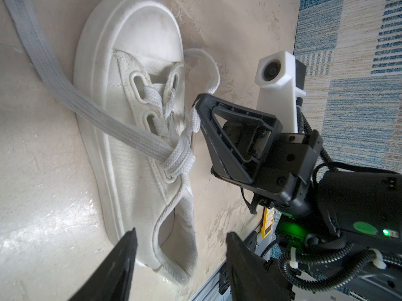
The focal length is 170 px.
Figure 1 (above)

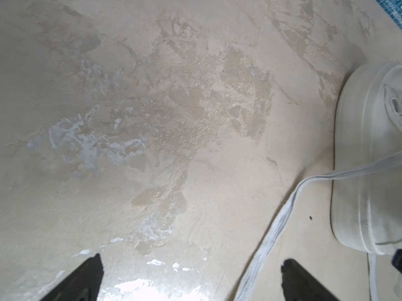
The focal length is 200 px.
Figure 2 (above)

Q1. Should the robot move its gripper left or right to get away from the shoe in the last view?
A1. Left

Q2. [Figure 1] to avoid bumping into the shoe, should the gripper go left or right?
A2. Right

